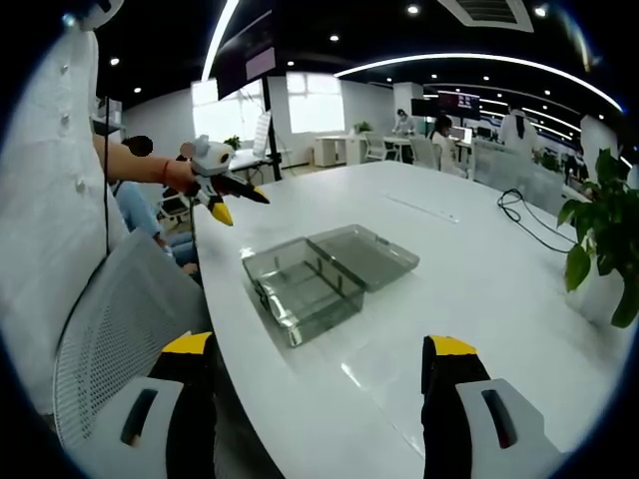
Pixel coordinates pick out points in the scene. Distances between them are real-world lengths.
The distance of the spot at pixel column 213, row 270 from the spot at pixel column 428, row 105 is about 3.84 m.
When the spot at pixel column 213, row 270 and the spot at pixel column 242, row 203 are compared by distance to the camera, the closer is the spot at pixel column 213, row 270.
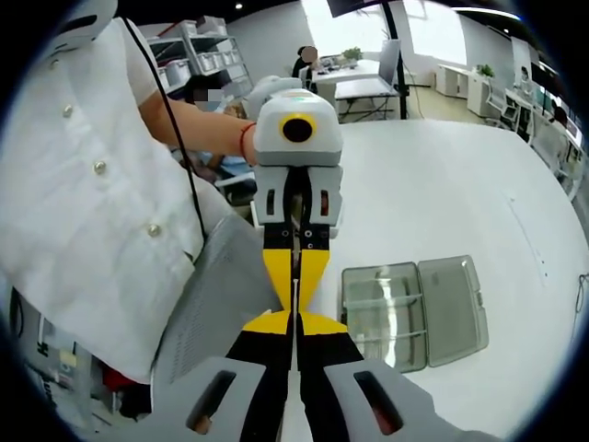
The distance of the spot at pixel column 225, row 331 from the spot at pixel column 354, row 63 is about 3.18 m.
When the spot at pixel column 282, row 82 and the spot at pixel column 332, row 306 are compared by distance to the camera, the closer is the spot at pixel column 282, row 82.
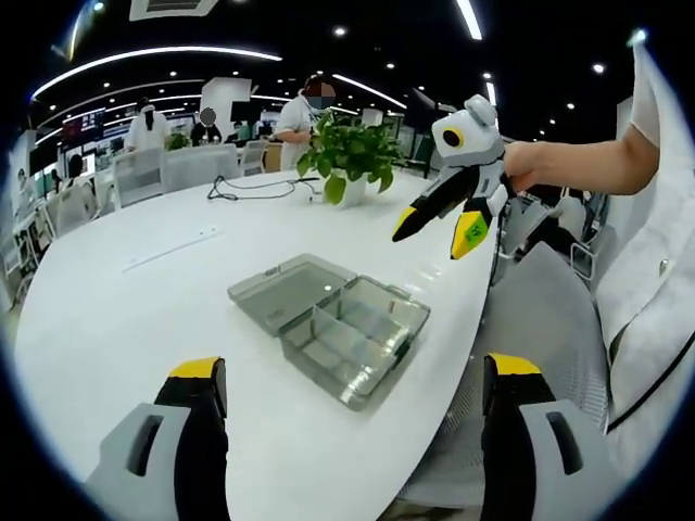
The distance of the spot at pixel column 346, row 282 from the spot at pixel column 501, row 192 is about 0.22 m.
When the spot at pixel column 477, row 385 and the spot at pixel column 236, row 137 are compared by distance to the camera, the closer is the spot at pixel column 477, row 385.
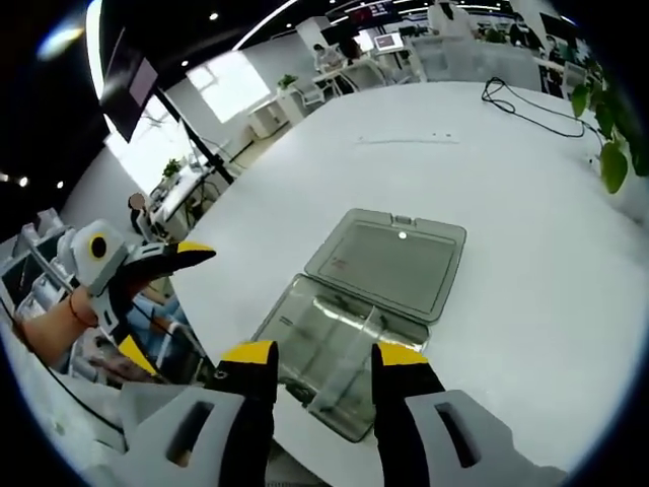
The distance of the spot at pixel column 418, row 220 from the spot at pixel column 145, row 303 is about 1.00 m.
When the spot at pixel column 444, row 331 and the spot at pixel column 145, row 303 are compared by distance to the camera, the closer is the spot at pixel column 444, row 331.
